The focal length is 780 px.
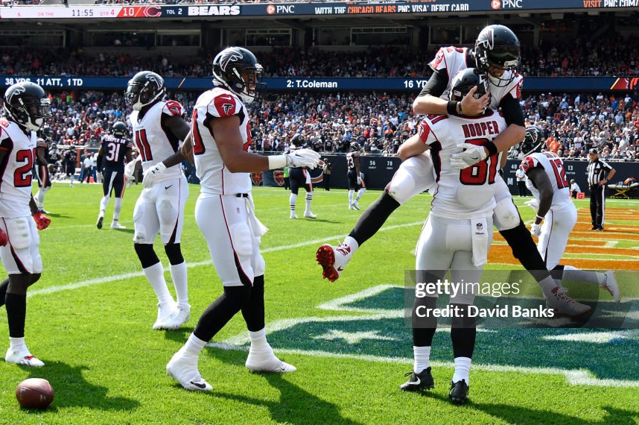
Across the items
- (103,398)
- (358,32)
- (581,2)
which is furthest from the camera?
(358,32)

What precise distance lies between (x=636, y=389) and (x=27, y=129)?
4.20m

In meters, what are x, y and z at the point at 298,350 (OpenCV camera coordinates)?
(-0.15, 0.97, 5.52)

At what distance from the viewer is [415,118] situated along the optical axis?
34989 mm

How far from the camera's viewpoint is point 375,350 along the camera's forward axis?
18.0 ft

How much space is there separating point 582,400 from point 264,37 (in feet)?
134

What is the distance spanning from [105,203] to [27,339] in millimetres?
8932

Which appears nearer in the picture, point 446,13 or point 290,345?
point 290,345

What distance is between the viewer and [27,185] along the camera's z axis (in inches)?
205

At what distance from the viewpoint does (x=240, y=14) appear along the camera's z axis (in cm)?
3924

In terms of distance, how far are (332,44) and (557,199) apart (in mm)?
35854

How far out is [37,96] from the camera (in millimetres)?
5157

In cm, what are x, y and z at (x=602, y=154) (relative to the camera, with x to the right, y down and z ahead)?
(1089, -222, 2985)

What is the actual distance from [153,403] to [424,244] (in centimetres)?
179

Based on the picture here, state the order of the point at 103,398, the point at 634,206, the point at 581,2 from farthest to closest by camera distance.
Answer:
the point at 581,2
the point at 634,206
the point at 103,398

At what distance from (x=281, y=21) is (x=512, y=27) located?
12135 millimetres

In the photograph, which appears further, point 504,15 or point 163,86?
point 504,15

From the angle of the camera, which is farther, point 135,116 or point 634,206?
point 634,206

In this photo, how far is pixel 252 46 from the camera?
143 ft

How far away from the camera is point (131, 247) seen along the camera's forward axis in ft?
36.1

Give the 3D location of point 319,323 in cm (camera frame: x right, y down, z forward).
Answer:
(0, 90, 632)

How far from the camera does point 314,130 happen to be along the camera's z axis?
3664cm

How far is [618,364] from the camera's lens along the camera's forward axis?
16.9ft
